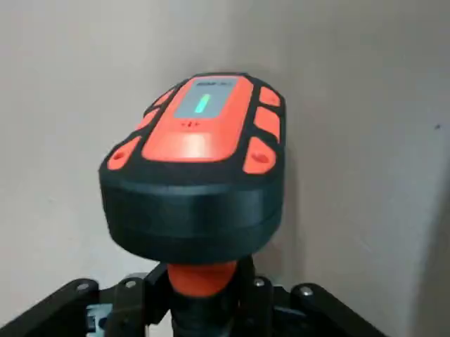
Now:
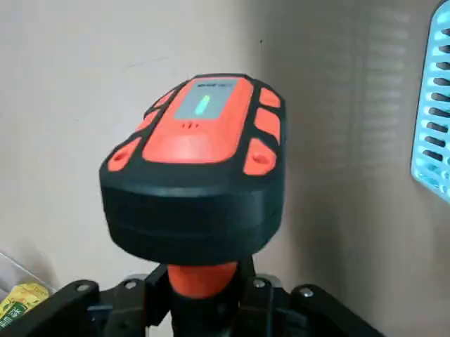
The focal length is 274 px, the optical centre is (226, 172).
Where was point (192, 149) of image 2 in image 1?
moved
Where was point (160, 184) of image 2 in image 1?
on the gripper
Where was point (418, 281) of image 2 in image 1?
out of view
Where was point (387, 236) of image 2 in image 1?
out of view
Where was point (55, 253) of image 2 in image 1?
out of view
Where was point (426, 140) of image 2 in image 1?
out of view
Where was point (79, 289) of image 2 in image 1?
on the gripper
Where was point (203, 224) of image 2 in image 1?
on the gripper
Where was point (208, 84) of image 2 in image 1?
moved
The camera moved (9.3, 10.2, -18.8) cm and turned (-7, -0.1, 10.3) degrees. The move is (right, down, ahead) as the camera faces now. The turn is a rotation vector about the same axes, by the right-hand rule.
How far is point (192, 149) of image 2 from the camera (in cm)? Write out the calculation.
Match in image 1: it moved, so can't triangulate
Depth by eye ≈ 8.3 cm
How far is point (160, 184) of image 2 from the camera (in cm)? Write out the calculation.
Match in image 1: it moves with the camera, so can't triangulate
Depth by eye ≈ 7.3 cm
